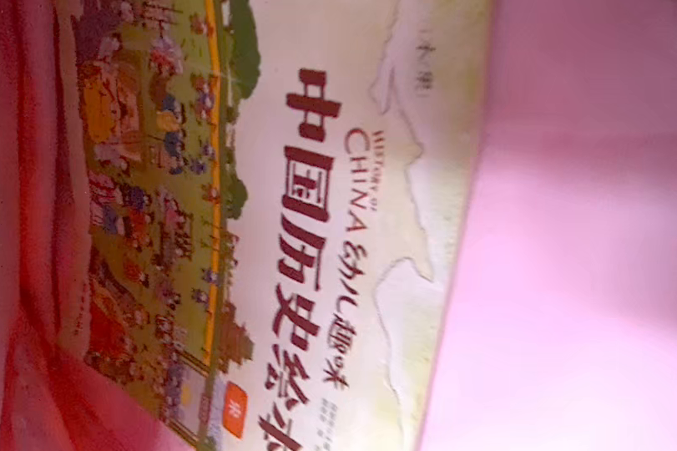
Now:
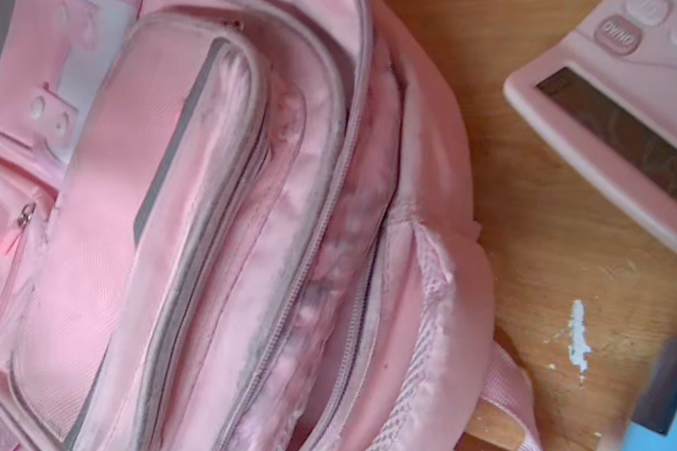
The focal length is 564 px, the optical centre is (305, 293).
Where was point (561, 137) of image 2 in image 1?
out of view
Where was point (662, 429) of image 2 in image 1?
out of view
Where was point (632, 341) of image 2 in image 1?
out of view
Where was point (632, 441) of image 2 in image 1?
out of view
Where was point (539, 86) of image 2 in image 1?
out of view
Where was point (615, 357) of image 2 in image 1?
out of view
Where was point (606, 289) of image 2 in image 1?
out of view
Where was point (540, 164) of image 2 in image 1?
out of view
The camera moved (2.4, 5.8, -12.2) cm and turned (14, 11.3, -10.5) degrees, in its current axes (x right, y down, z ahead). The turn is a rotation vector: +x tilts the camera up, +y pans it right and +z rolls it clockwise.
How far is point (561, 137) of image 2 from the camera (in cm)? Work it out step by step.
In image 1: out of view, so can't triangulate
Estimated depth ≈ 21.2 cm
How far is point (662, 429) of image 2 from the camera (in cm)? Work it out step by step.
In image 1: out of view, so can't triangulate
Estimated depth ≈ 17.5 cm
